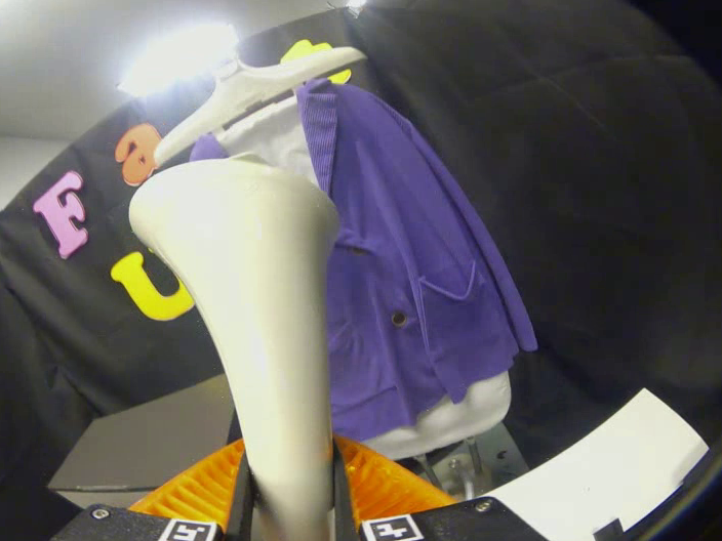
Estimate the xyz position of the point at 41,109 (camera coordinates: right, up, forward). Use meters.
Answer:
(-2.457, 1.677, 1.474)

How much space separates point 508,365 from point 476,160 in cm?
70.3

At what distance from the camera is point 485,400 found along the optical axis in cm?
47.3

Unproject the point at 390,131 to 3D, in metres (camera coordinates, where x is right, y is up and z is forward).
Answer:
(0.047, 0.208, 0.408)

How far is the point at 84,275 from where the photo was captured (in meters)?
0.89

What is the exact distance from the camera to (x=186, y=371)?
39.38 inches

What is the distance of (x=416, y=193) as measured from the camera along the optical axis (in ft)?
1.38

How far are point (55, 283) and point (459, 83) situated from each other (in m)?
1.54

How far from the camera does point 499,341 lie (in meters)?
0.46

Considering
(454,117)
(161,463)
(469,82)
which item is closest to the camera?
(161,463)

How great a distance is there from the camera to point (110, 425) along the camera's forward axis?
510mm

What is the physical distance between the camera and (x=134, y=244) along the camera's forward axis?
934 mm

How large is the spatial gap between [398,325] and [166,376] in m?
0.97

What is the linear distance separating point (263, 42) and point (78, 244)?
3.540ft

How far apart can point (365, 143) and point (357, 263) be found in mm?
180

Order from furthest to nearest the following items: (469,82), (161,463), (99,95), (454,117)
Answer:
(99,95), (454,117), (469,82), (161,463)

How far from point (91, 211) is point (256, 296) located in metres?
1.20

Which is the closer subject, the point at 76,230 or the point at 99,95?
the point at 76,230

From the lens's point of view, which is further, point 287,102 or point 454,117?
point 454,117

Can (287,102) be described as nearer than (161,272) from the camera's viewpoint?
Yes

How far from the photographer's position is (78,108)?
75.48 inches

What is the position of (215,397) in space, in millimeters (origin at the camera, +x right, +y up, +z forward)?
(-244, -253, 504)

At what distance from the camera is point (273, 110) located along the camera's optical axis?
1.358ft
